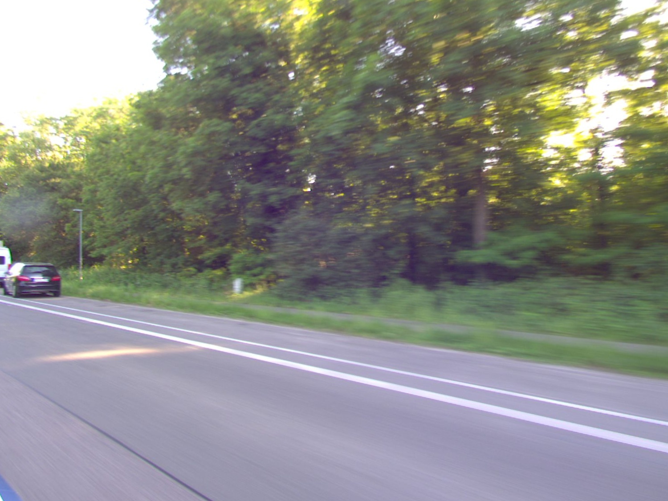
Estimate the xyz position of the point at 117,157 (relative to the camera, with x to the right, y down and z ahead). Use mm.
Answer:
(-12590, -5281, 25956)

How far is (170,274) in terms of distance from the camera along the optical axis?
24250 millimetres

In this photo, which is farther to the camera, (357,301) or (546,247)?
(357,301)

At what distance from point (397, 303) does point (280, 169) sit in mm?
9822

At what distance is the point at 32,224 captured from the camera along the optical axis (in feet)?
121

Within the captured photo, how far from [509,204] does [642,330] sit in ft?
25.8

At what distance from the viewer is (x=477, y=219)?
584 inches

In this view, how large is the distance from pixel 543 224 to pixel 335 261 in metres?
7.45

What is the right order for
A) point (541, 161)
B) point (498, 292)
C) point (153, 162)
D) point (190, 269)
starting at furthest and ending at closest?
point (190, 269) > point (153, 162) > point (541, 161) > point (498, 292)

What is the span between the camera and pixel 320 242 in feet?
57.6

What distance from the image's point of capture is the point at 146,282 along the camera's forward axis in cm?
2625

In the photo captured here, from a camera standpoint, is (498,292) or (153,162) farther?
(153,162)

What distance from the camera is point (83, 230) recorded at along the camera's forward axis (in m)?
32.0

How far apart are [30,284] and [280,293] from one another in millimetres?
11232

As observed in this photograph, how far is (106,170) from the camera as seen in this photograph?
31713mm

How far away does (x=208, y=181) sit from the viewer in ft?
64.6

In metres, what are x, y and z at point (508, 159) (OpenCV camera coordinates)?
(5.50, -2.79, 13.97)

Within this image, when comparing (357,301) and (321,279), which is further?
(321,279)

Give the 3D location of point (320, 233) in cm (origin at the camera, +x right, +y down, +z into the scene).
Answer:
(-48, -64, 1666)

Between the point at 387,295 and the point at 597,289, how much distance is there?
6.26 m

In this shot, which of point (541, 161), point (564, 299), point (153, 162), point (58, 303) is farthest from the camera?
point (153, 162)

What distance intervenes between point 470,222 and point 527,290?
14.8 ft

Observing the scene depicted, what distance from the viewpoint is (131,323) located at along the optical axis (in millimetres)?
11328
